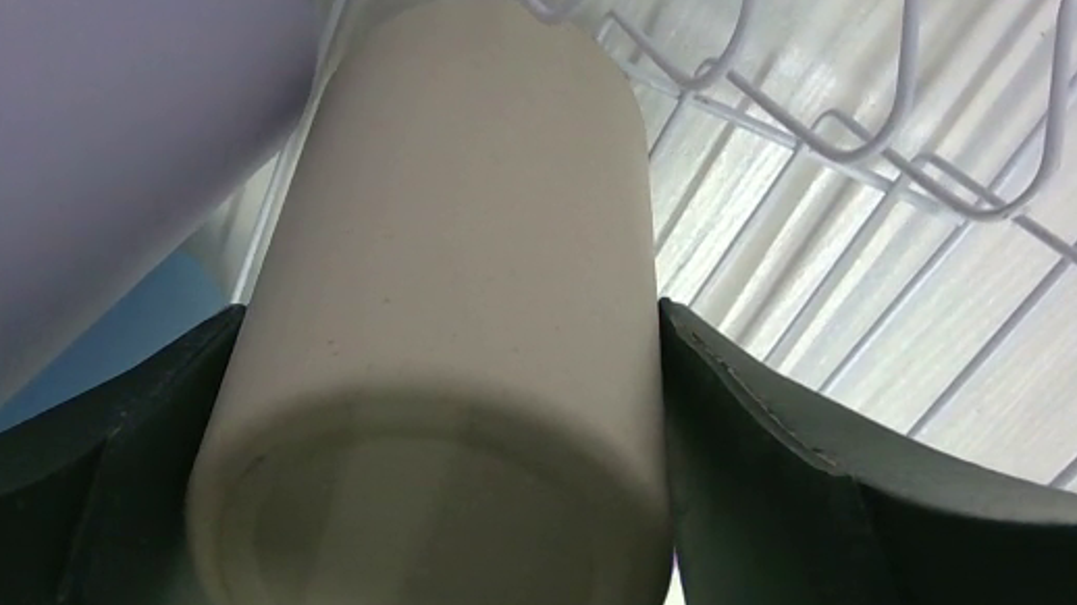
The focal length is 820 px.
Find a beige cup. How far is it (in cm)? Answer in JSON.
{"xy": [429, 527], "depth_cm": 9.9}
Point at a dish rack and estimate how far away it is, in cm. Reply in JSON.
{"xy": [874, 235], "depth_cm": 23.7}
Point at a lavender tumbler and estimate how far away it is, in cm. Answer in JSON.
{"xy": [32, 63], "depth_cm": 10.9}
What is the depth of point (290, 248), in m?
0.12
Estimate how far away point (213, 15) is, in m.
0.15
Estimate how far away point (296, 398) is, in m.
0.09
